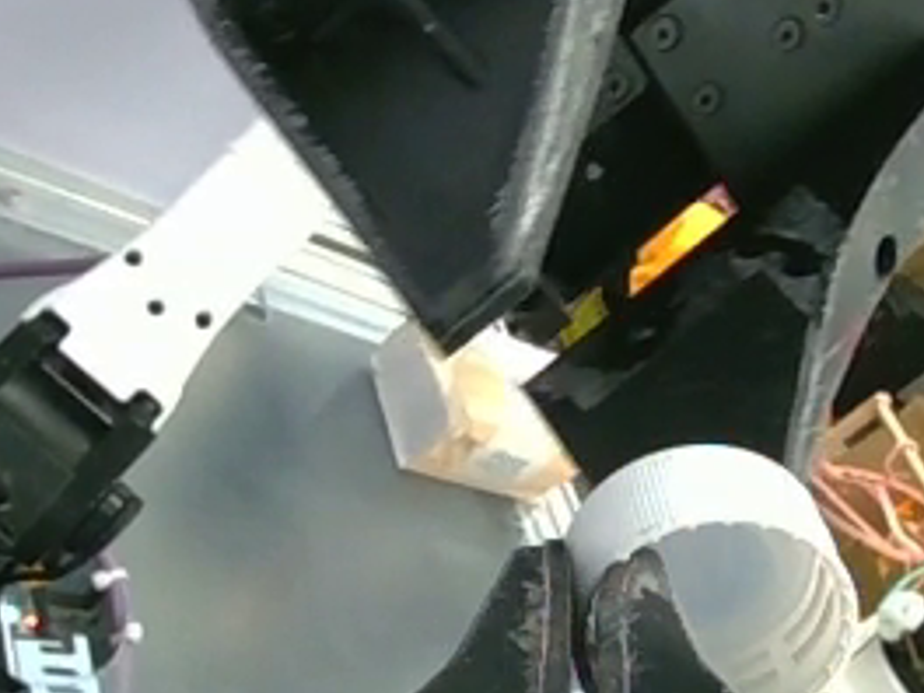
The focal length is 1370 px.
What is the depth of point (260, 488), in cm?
81.2
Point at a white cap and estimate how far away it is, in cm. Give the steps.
Pixel: (757, 582)
Edge pixels: (609, 479), (848, 644)
Size in pixels = sqrt((848 - 609)**2 + (644 - 479)**2) = 290 px
Physical size ~ 3.2 cm
Distance from the camera = focal length * physical size / size in pixels = 1370 * 3.2 / 290 = 15.1 cm
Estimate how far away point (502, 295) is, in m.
0.144
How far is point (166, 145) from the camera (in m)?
0.877
